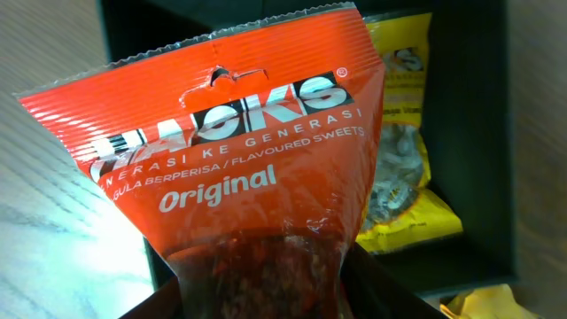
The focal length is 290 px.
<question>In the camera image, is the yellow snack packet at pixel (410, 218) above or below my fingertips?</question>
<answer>Above</answer>
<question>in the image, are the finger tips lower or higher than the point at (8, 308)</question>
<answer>Higher</answer>
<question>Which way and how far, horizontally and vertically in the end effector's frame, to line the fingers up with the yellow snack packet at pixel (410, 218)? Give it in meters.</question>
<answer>0.087 metres to the right / 0.046 metres down</answer>
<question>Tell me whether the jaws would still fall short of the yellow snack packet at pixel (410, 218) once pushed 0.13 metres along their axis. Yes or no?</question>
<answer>No</answer>
